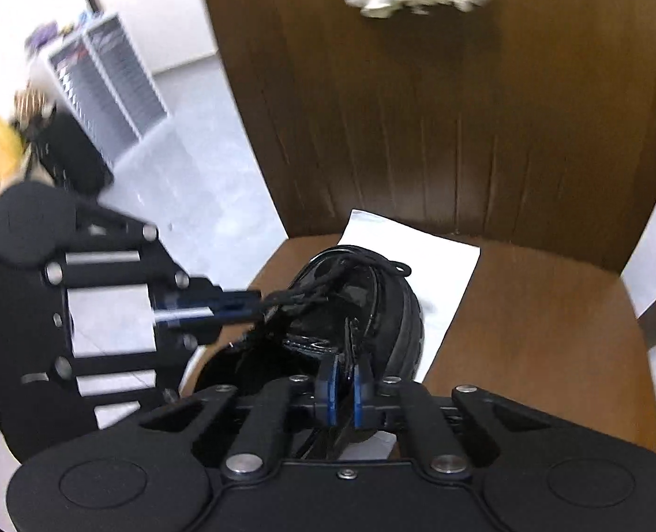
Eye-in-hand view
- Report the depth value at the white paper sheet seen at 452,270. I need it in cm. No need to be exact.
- 29 centimeters
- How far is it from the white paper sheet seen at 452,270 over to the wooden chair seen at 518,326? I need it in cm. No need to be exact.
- 8 centimeters
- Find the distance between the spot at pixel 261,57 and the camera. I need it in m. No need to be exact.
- 0.25 meters
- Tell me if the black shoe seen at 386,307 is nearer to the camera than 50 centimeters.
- yes
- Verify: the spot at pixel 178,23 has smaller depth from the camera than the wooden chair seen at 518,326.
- no
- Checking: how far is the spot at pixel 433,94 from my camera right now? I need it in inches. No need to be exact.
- 9 inches
